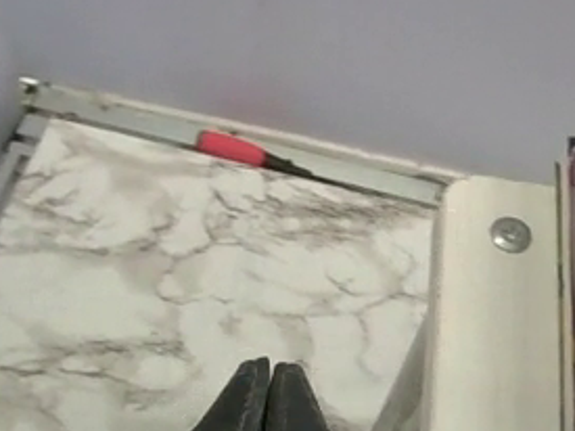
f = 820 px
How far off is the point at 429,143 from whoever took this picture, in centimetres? roughly 65.8 centimetres
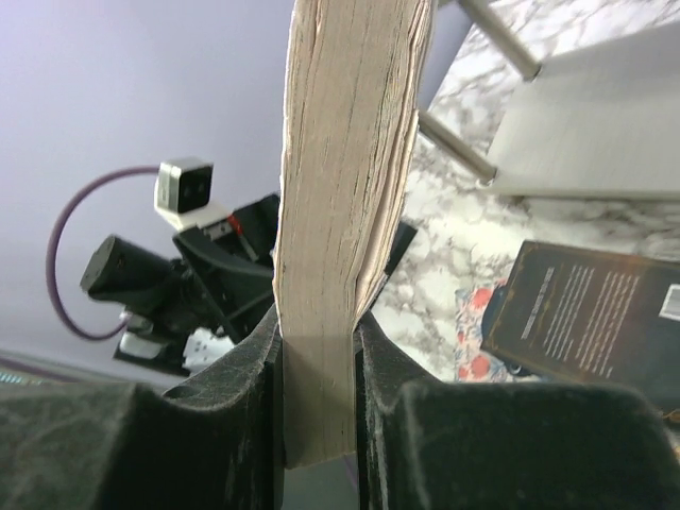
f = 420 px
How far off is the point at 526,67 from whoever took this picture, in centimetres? roughly 55.7 centimetres
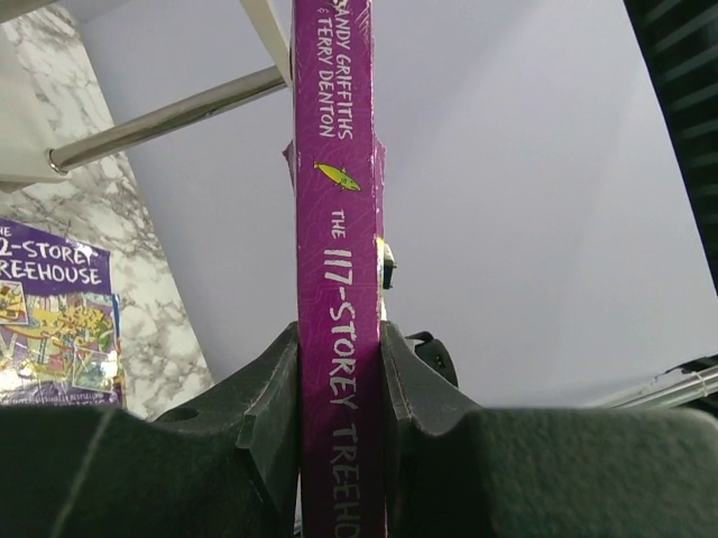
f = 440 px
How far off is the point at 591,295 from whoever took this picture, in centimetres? roughly 82.2 centimetres
